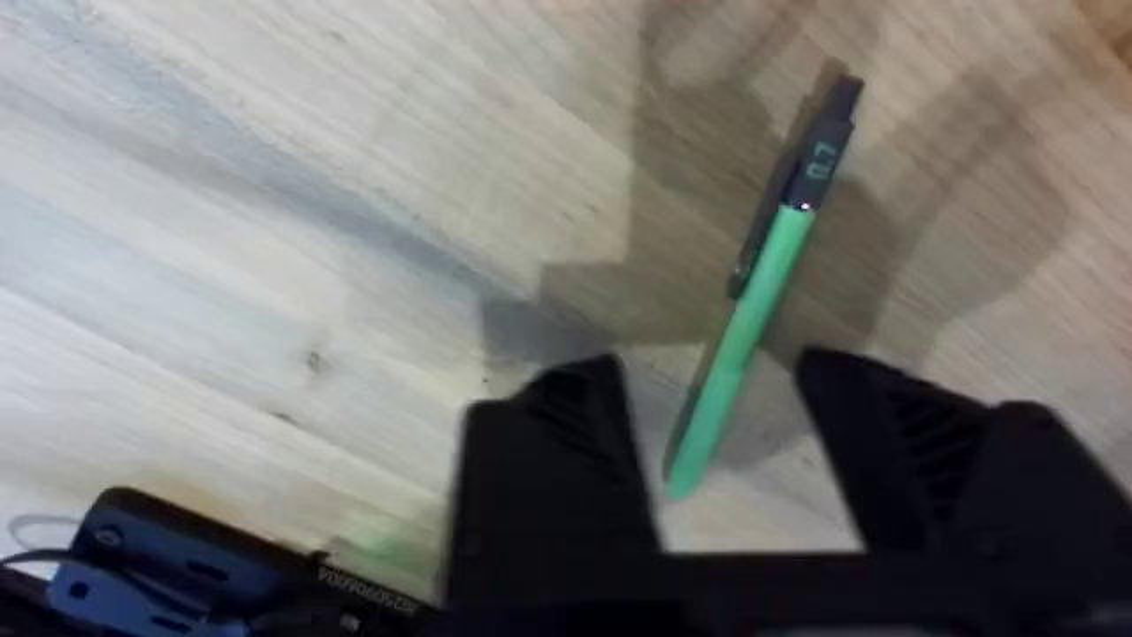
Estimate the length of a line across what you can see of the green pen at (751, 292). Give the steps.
Actual span ≈ 14.0 cm
Edges: (667, 485), (846, 77)
Span in pixels = √((846 - 667)² + (485 - 77)²) = 446 px
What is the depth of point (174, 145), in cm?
16.7
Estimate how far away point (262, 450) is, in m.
0.223
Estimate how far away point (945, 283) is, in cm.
19.4
